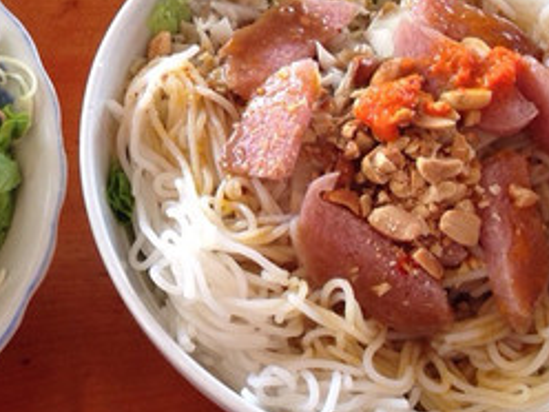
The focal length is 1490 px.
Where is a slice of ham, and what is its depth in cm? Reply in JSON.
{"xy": [512, 238], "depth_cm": 41.3}
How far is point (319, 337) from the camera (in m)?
0.420
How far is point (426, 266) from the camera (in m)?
0.410
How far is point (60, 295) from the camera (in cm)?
45.4
